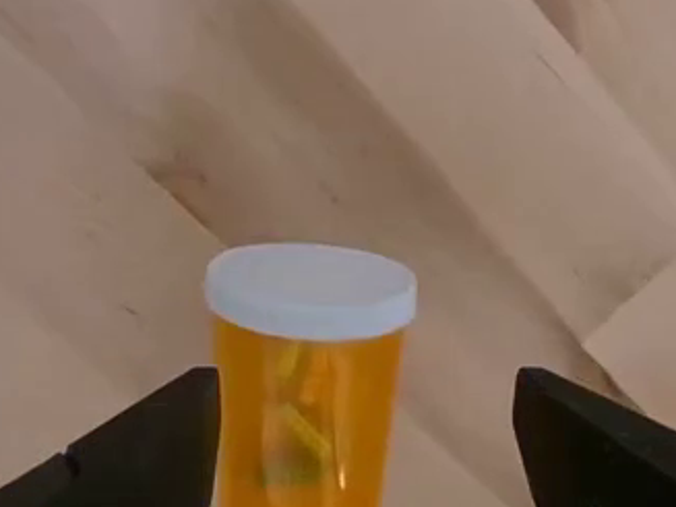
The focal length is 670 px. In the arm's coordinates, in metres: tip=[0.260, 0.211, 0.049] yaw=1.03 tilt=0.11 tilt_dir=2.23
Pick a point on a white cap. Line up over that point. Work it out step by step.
White cap: at (327, 276)
Spot straight below the gripper: (361, 344)
Gap right in the image ≈ -0.006 m
Gap up in the image ≈ 0.009 m
Image right, in the arm's axes = (cos(yaw), sin(yaw)) = (cos(1.03), sin(1.03)) = (0.515, 0.857)
Image up, in the arm's axes = (-sin(yaw), cos(yaw)) = (-0.857, 0.515)
Move = gap right × image right + gap up × image up = -0.006 × (0.515, 0.857) + 0.009 × (-0.857, 0.515) = (-0.011, -0.001) m
Goal = tip + move = (0.260, 0.211) + (-0.011, -0.001) = (0.249, 0.210) m
Length of the move = √((-0.011)² + (-0.001)²) = 0.011 m
Lined up already (within 0.02 m)? 0.011 < 0.02, so yes
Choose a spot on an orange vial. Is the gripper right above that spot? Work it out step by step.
Orange vial: at (296, 466)
Spot straight below the gripper: (361, 344)
Gap right in the image ≈ -0.012 m
Gap up in the image ≈ -0.026 m
Image right, in the arm's axes = (cos(yaw), sin(yaw)) = (cos(1.03), sin(1.03)) = (0.515, 0.857)
Image up, in the arm's axes = (-sin(yaw), cos(yaw)) = (-0.857, 0.515)
Move = gap right × image right + gap up × image up = -0.012 × (0.515, 0.857) + (-0.026) × (-0.857, 0.515) = (0.016, -0.024) m
Goal = tip + move = (0.260, 0.211) + (0.016, -0.024) = (0.276, 0.187) m
Length of the move = √(0.016² + (-0.024)²) = 0.029 m
Lined up (within 0.02 m)? 0.029 ≥ 0.02, so no
